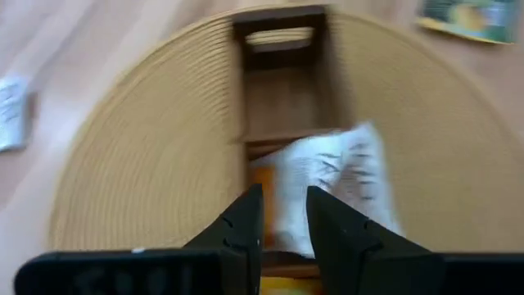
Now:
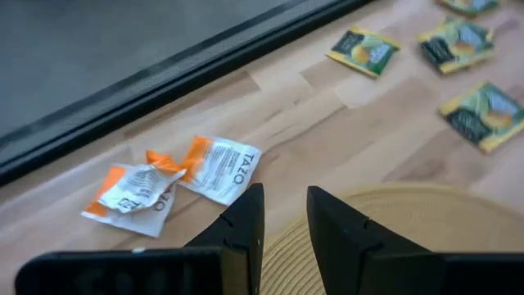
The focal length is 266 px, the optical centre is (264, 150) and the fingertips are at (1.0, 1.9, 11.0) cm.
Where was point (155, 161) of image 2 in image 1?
out of view
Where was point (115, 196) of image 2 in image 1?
out of view
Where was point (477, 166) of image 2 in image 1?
out of view
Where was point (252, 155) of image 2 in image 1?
[13, 83]
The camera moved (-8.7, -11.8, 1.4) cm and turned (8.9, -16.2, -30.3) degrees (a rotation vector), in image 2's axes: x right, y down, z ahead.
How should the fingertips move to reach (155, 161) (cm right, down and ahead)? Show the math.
Match in image 1: out of view, so can't triangulate
Estimated depth ≈ 27.3 cm
Right of the camera = (x - centre x) · depth / focal length = (155 - 264) · 27.3 / 266 = -11.2 cm
Down from the camera = (y - centre y) · depth / focal length = (161 - 150) · 27.3 / 266 = 1.1 cm
Offset = (right, down, depth) - fingertips = (-11.2, 1.1, 27.3) - (1.0, 1.9, 11.0) = (-12.2, -0.8, 16.3) cm
Between the fingers? no
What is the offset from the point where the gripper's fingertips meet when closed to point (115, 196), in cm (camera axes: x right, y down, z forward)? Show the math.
Match in image 1: out of view, so can't triangulate
Estimated depth ≈ 26.6 cm
Right of the camera ≈ -15.1 cm
Down from the camera ≈ 4.6 cm
Offset = (right, down, depth) - fingertips = (-15.1, 4.6, 26.6) - (1.0, 1.9, 11.0) = (-16.1, 2.7, 15.6) cm
Between the fingers? no
